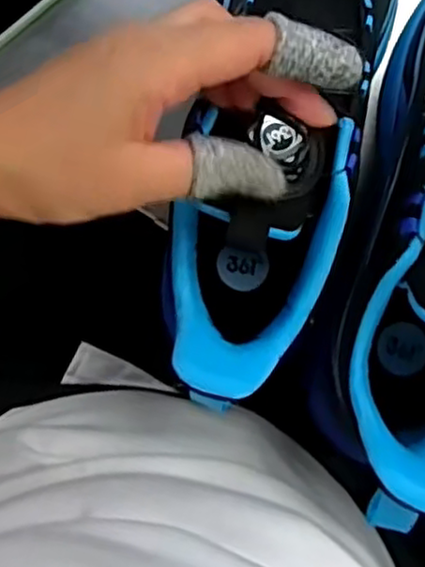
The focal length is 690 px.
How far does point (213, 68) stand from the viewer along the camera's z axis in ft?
0.753

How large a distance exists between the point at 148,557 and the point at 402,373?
179mm

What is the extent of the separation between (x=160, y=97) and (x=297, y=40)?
0.052m

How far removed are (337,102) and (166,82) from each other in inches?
3.62

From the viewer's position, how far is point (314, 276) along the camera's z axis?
297mm

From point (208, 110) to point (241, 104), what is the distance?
1.6 centimetres

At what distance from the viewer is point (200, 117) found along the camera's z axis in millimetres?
282

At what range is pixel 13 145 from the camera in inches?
8.66

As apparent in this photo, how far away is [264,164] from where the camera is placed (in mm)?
257

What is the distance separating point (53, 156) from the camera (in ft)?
0.736

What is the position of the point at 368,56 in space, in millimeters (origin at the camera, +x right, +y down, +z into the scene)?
(70, -102, 298)

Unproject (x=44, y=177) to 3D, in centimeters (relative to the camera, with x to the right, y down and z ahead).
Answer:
(-5.5, -3.6, 22.7)

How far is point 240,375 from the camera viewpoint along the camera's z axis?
0.288 metres

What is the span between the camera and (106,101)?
22.0cm

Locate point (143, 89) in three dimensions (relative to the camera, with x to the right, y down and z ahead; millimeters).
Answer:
(-23, -65, 222)

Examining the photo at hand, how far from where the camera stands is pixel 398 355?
361 millimetres
